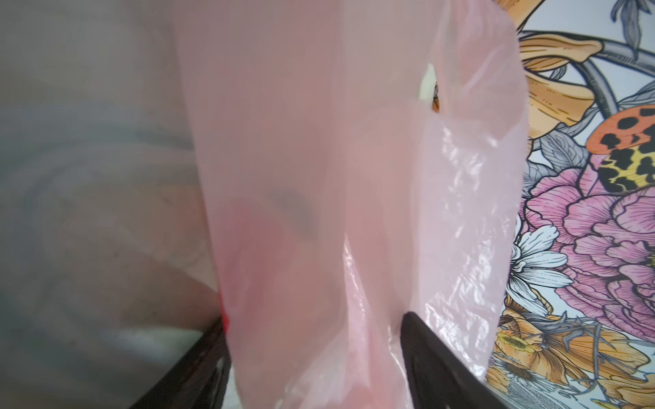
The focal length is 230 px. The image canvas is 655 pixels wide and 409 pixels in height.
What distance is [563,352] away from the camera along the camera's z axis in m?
0.45

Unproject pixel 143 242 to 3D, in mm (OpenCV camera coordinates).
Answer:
(-49, 12, 63)

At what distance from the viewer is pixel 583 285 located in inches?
13.28

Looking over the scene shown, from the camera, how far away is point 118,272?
0.06 meters

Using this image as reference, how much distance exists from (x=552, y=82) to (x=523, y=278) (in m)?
0.31

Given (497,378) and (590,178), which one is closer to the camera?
(590,178)

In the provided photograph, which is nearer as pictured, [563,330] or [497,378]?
[563,330]

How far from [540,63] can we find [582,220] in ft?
0.64

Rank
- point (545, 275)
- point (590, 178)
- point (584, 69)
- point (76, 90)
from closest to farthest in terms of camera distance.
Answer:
point (76, 90) < point (584, 69) < point (590, 178) < point (545, 275)

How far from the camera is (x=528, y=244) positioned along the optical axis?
0.35m

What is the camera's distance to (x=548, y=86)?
9.05 inches

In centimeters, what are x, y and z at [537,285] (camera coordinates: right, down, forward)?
(36.7, 14.0, 38.6)

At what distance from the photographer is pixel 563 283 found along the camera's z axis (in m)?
0.35

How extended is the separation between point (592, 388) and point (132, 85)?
820 millimetres

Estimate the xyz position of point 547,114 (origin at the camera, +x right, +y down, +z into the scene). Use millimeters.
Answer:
(242, -81, 244)

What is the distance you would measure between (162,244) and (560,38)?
1.090ft

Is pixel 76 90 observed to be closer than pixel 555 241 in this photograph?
Yes

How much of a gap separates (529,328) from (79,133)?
679mm

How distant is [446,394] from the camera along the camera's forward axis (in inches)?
2.53

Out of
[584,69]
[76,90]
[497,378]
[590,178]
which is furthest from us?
[497,378]

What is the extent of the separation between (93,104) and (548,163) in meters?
0.39

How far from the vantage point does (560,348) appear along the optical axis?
446mm

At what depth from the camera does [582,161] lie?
0.25 m
